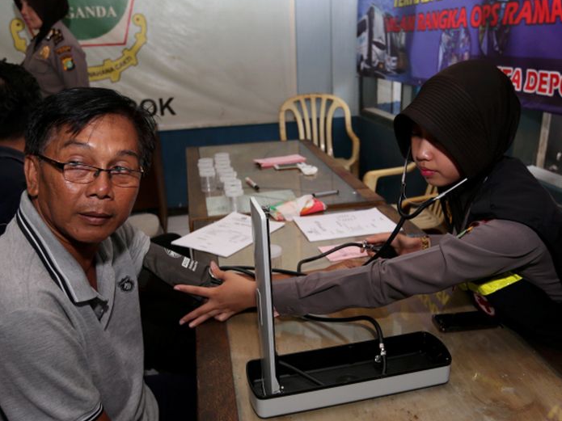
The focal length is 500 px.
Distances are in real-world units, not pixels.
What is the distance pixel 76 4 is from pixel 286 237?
3.07 meters

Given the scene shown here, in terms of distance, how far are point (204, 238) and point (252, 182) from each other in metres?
0.76

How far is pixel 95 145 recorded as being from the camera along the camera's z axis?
886 millimetres

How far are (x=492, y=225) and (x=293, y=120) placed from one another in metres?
3.43

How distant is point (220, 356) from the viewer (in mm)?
994

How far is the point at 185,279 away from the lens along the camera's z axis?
4.25 feet

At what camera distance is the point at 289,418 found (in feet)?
2.66

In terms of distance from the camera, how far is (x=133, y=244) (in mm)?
1280

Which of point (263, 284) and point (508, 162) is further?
point (508, 162)

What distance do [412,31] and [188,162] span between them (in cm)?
162

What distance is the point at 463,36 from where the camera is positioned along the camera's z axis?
8.49 feet

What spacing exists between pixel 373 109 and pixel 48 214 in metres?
3.66

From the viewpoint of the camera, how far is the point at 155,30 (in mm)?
3905

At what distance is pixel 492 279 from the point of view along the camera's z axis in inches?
41.1

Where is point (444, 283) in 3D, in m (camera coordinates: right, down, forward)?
(0.33, 0.15, 1.00)

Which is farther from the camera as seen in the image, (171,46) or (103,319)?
(171,46)

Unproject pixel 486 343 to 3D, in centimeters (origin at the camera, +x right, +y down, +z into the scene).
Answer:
(42, 28, 101)

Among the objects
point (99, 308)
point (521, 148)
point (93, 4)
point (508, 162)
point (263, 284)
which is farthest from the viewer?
point (93, 4)

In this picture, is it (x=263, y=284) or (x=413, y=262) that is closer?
(x=263, y=284)

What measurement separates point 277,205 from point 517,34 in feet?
4.14

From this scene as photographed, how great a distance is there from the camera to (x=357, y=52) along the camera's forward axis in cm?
419

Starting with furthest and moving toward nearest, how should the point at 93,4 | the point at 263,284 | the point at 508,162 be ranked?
the point at 93,4
the point at 508,162
the point at 263,284

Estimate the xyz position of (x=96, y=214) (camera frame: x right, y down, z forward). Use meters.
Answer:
(-0.33, 0.01, 0.89)
